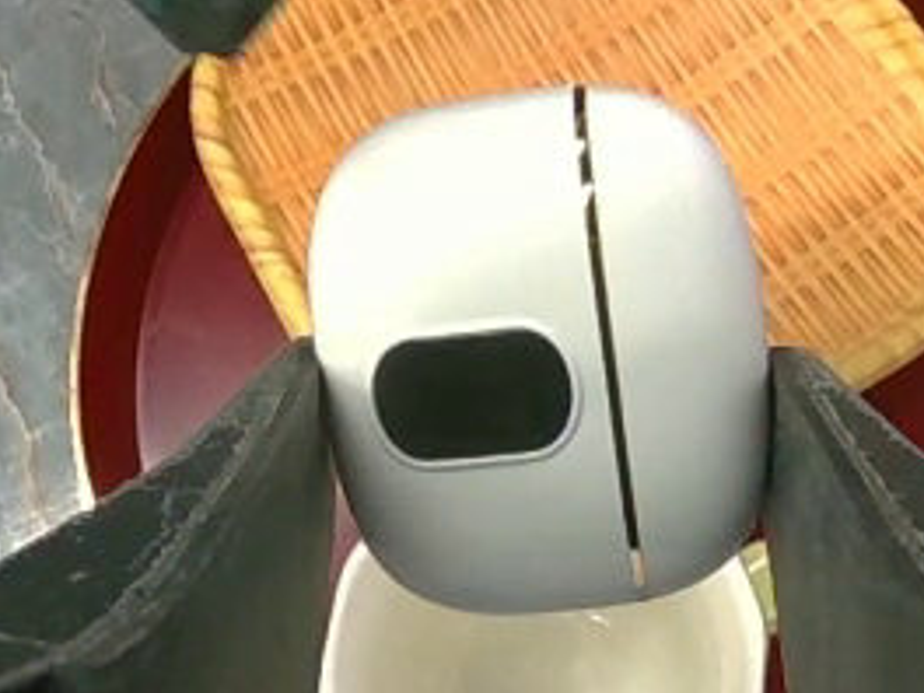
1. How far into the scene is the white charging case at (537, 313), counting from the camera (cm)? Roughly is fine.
13 centimeters
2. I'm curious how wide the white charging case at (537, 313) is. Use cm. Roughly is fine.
4 centimeters
